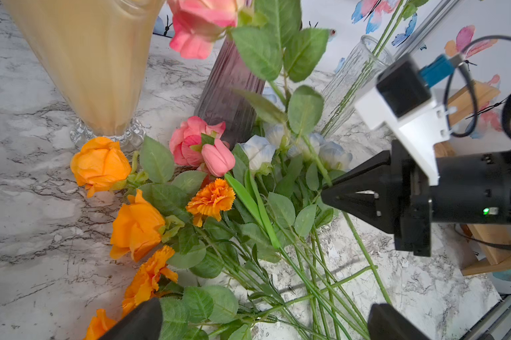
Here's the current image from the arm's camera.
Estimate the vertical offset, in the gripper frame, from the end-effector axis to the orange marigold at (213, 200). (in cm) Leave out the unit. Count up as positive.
-5

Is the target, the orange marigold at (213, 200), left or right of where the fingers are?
left

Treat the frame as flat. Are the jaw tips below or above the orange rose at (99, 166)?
Below.

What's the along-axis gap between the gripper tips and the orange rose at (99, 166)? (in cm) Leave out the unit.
18

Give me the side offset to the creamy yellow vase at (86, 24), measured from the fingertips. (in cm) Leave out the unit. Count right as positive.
-13

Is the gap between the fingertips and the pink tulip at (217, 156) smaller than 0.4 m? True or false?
True.

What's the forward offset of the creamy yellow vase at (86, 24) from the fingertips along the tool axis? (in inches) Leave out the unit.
5

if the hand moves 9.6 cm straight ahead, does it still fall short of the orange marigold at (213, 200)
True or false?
True.

